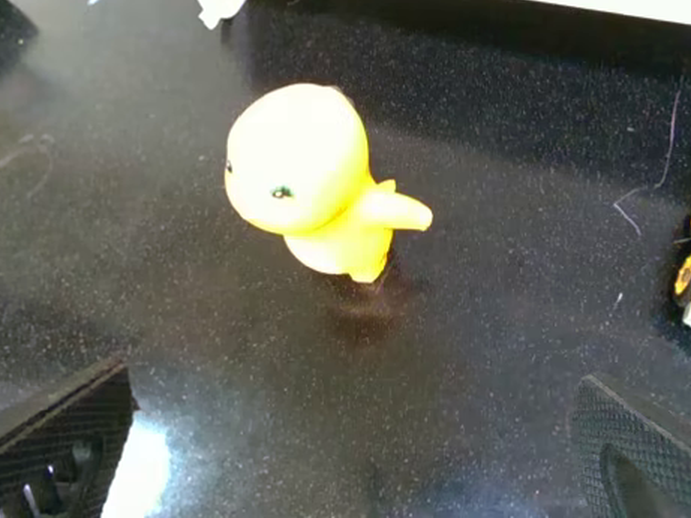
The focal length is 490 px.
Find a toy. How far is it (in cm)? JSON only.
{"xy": [308, 195], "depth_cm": 20.3}
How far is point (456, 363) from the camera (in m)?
0.274
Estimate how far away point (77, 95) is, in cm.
45.3
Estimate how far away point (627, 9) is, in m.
0.255
